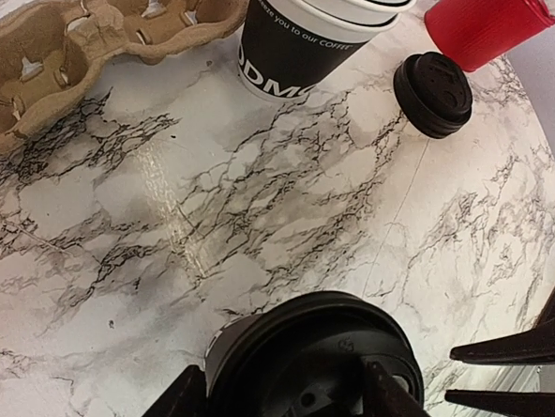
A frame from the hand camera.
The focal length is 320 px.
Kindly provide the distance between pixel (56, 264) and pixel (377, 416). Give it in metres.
0.196
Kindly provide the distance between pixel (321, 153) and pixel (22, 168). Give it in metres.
0.223
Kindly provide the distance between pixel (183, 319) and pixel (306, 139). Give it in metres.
0.158
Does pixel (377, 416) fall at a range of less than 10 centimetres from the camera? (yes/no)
Yes
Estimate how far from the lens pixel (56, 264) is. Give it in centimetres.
16.7
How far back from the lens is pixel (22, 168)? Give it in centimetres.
16.8
